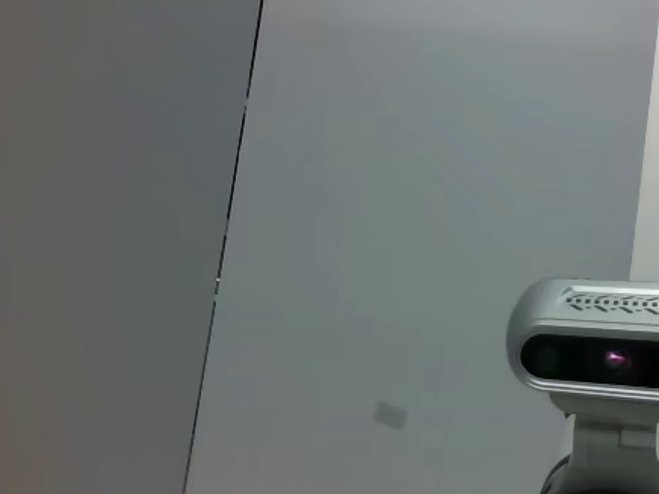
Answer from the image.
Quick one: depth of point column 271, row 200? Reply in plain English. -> In camera coordinates, point column 271, row 200 has a depth of 0.968 m.
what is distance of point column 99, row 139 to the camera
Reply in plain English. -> Point column 99, row 139 has a depth from the camera of 0.718 m.
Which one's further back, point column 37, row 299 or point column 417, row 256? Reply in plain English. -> Of point column 37, row 299 and point column 417, row 256, the more distant from the viewpoint is point column 417, row 256.
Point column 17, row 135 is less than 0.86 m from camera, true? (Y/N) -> Y
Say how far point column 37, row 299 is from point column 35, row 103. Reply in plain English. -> Measured in 3D, the distance from point column 37, row 299 to point column 35, row 103 is 0.138 m.
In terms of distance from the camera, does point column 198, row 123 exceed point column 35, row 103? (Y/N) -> Y
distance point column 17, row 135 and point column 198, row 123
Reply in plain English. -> A string stretched from point column 17, row 135 to point column 198, row 123 would measure 0.278 m.
